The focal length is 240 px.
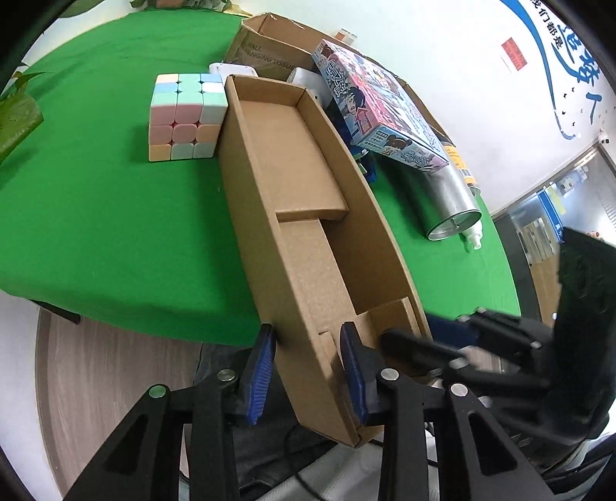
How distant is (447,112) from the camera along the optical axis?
4.027 ft

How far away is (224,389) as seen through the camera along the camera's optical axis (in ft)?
0.211

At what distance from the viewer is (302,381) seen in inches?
4.24

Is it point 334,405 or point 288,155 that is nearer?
point 334,405

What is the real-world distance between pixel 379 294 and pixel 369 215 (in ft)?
0.185

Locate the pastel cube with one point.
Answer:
(187, 118)

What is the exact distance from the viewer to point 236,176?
141mm

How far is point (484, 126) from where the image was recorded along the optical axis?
1265mm

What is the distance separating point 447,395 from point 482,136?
2.204 meters

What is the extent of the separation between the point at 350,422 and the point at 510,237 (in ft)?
10.588

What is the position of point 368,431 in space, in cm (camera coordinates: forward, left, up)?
(8.7, -2.7, -7.7)

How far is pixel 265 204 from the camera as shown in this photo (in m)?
0.114

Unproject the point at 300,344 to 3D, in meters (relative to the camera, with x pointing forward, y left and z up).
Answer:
(0.102, 0.004, -0.036)

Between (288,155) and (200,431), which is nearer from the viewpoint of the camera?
(200,431)

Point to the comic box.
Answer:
(379, 112)

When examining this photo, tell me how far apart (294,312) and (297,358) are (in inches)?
0.97

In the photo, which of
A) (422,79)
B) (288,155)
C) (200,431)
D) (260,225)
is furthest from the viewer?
(422,79)

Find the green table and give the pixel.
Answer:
(108, 216)

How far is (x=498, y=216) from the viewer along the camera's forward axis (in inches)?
91.87

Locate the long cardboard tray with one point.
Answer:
(308, 216)

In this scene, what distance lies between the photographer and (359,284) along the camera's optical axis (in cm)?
17.3
